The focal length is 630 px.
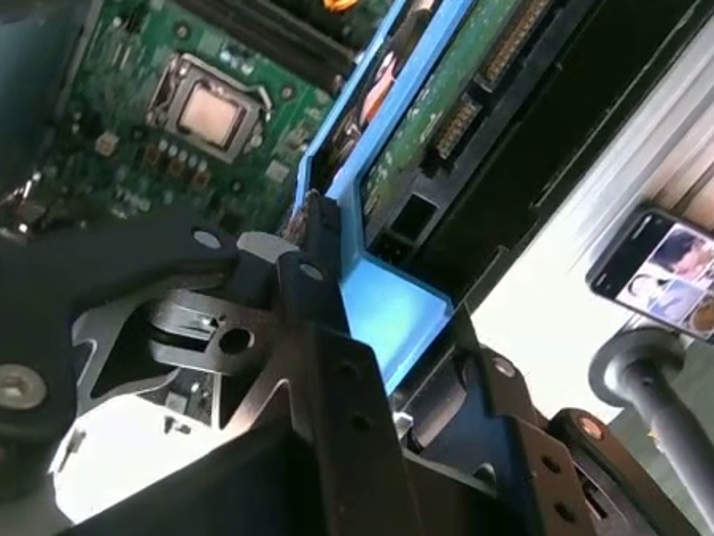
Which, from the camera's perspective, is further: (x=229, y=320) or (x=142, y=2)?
(x=142, y=2)

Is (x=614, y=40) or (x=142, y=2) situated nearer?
(x=614, y=40)

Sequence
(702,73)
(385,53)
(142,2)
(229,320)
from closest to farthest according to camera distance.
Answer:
(229,320), (385,53), (142,2), (702,73)

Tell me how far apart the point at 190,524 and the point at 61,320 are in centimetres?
3.1

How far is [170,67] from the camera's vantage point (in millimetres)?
405

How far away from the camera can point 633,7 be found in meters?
0.110

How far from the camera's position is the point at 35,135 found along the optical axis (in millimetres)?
417

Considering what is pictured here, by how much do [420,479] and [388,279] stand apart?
0.166ft

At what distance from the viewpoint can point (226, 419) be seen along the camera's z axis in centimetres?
10.5

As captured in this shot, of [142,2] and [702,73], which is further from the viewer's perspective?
[702,73]

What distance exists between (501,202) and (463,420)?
43mm

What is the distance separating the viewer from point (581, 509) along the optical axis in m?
0.087

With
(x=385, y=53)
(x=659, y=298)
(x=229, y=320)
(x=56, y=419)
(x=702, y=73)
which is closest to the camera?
(x=56, y=419)

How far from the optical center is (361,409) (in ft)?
0.273

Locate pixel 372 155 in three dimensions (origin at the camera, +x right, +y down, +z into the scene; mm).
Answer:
(4, -28, 160)

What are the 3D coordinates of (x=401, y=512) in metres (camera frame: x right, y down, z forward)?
(0.005, 0.028, 0.070)

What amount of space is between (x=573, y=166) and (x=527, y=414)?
4.8 cm

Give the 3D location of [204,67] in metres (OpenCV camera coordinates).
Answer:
(-0.098, -0.127, 0.404)

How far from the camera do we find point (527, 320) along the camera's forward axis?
52.3 cm

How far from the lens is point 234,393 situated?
0.355 ft

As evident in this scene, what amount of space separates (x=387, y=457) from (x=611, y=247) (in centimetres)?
45.1

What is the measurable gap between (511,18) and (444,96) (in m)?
0.020

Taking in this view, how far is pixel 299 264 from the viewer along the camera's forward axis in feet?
0.399
